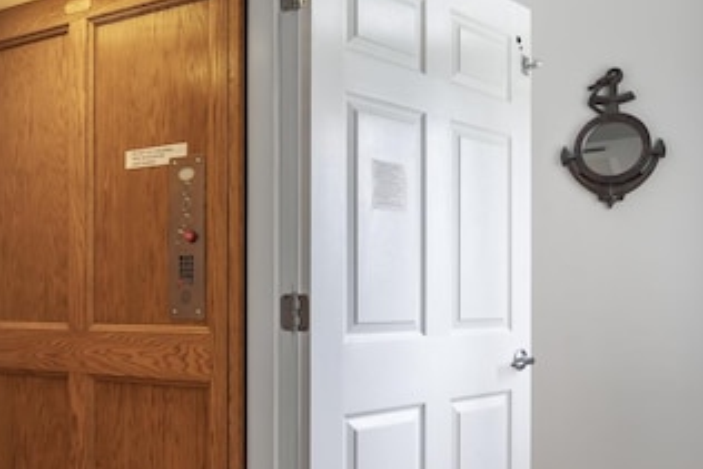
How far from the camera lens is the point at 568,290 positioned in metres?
2.94

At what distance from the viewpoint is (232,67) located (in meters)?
1.81

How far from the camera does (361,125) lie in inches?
72.2

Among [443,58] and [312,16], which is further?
[443,58]

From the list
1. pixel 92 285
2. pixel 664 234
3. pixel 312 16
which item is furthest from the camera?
pixel 664 234

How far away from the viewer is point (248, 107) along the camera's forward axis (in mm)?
1792

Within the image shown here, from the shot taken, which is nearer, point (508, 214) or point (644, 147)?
point (508, 214)

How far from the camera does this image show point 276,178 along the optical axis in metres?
1.72

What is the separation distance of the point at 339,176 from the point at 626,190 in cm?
157

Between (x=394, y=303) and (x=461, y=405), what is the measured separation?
0.43 meters

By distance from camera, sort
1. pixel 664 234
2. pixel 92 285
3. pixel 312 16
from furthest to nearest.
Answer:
pixel 664 234 → pixel 92 285 → pixel 312 16

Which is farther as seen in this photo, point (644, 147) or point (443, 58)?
point (644, 147)

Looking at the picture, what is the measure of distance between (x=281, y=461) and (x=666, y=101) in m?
2.12

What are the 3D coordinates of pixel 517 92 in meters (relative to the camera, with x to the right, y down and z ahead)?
(0.55, -0.47, 2.39)

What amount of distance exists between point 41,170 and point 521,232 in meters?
1.59

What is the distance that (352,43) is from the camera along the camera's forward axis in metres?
1.83

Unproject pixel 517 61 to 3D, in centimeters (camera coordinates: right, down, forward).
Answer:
(55, -57, 240)

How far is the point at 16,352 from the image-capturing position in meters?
2.17

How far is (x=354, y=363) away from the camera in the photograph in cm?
175

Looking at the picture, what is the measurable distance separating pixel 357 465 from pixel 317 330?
1.26ft

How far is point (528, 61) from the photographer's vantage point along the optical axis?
2435mm

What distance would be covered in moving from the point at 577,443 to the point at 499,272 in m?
1.07

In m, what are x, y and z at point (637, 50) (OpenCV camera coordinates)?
(1.14, -0.73, 2.89)
